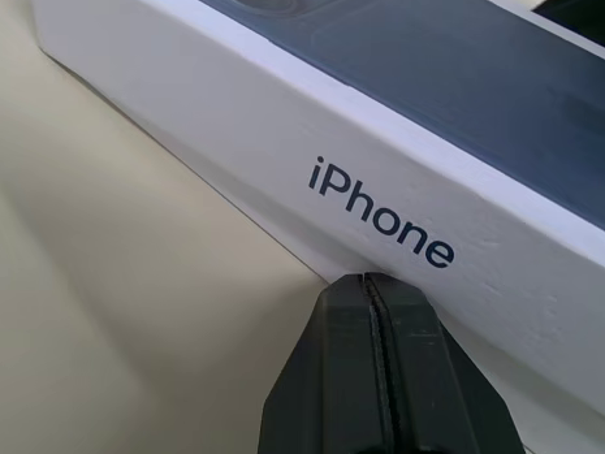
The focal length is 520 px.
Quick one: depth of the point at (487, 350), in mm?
~89 millimetres.

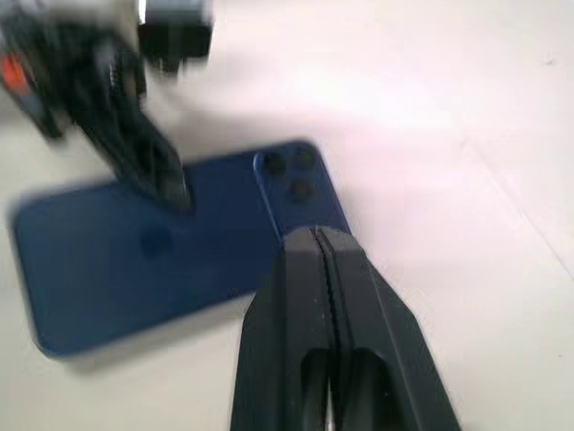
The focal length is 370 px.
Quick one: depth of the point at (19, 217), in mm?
~161 millimetres.

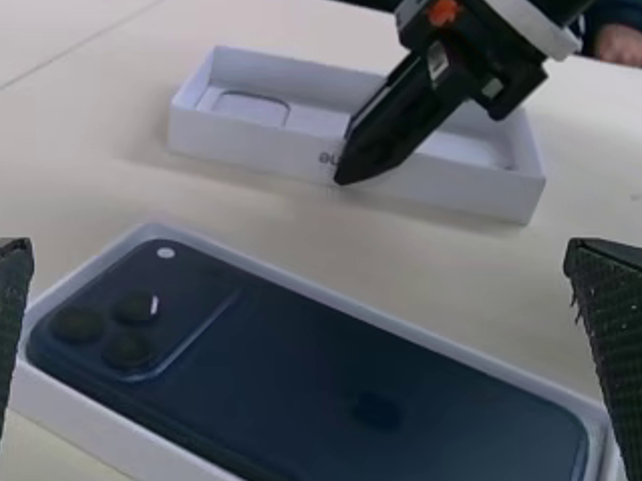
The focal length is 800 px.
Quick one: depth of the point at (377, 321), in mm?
~270 millimetres.

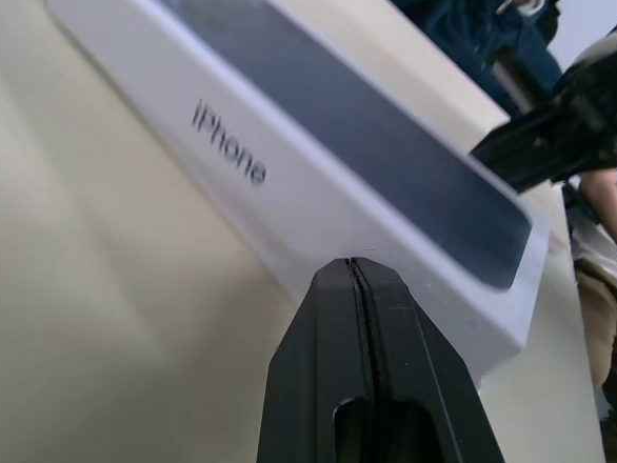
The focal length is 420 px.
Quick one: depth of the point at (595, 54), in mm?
~178 millimetres.

